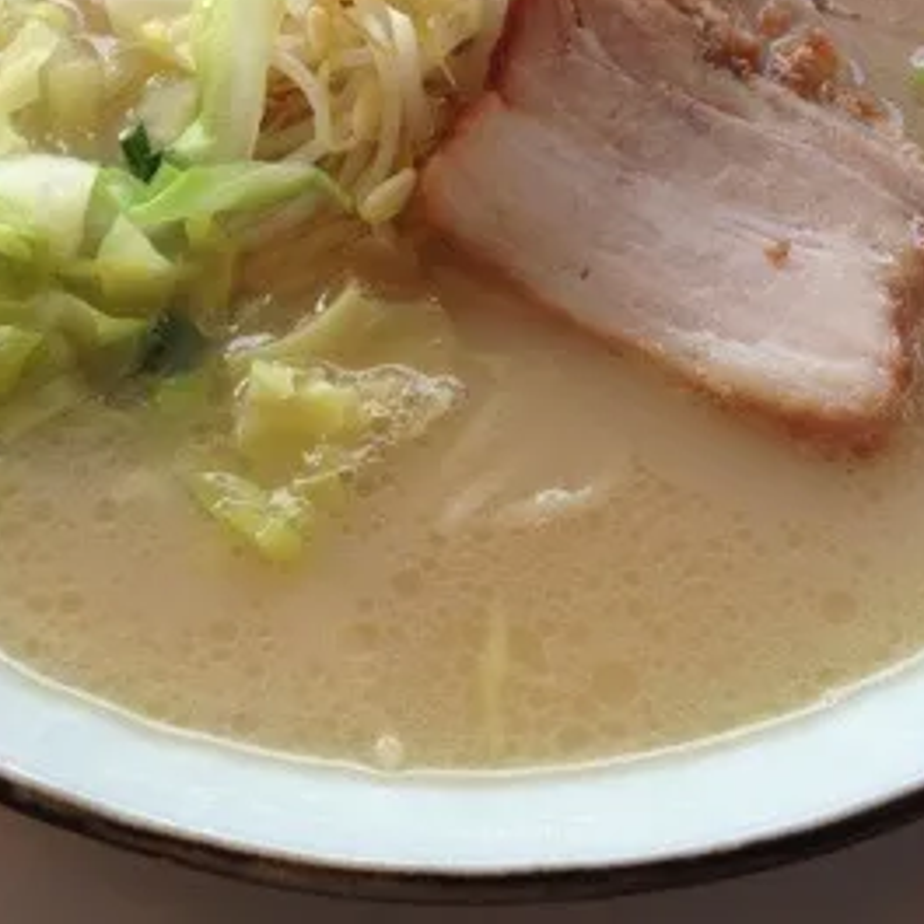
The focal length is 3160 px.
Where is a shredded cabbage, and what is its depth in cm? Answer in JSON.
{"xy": [243, 29], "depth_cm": 36.5}
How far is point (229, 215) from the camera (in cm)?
35.5
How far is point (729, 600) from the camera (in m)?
0.339
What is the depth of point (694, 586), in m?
0.340
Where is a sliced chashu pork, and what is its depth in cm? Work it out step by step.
Position in the image: (698, 194)
Endpoints: (495, 54), (908, 341)
Size in pixels = sqrt((908 - 495)^2 + (341 - 54)^2) = 503 px
Real size ≈ 5.8 cm
Distance from the camera = focal length * real size / size in pixels = 3160 * 5.8 / 503 = 36.4 cm
